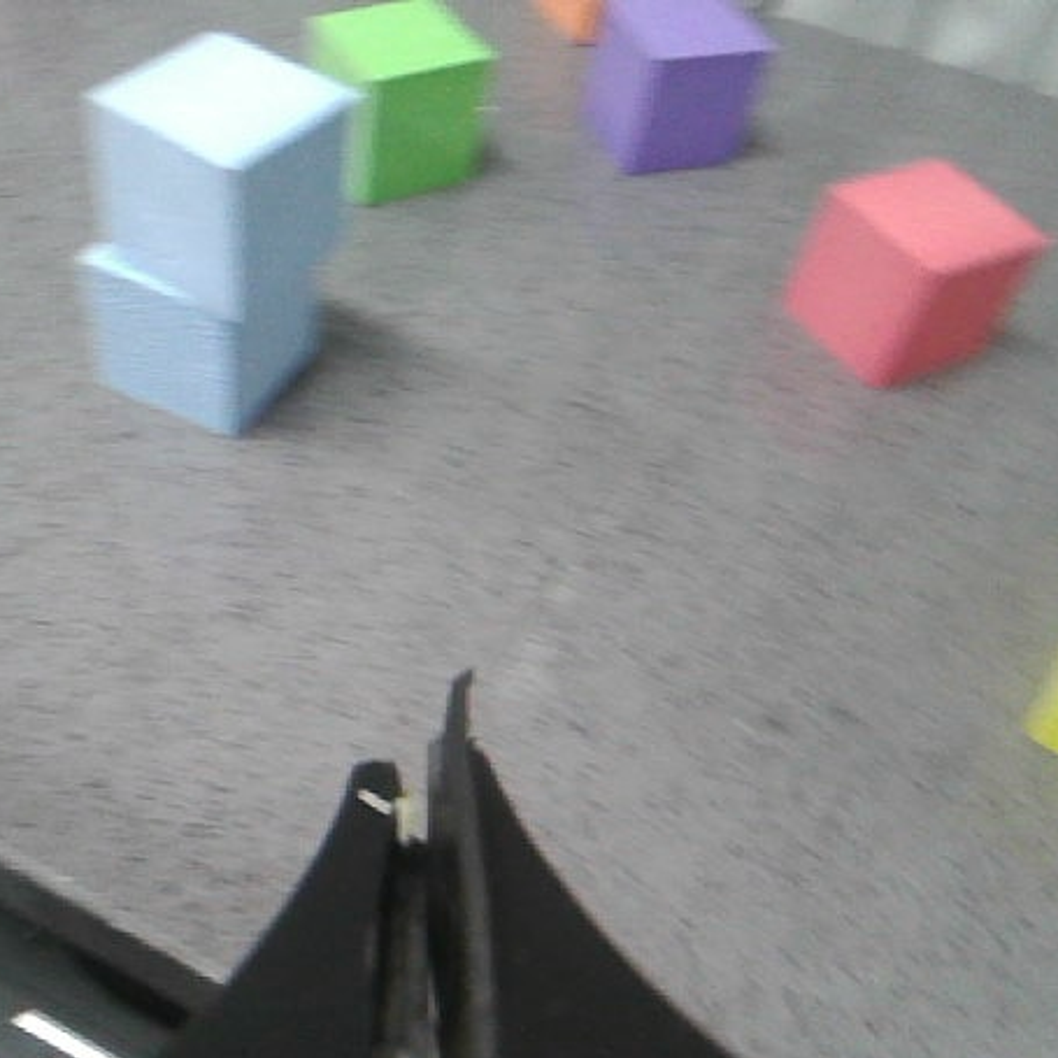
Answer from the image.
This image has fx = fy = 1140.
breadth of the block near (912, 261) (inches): 3.6
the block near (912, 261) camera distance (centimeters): 43.7
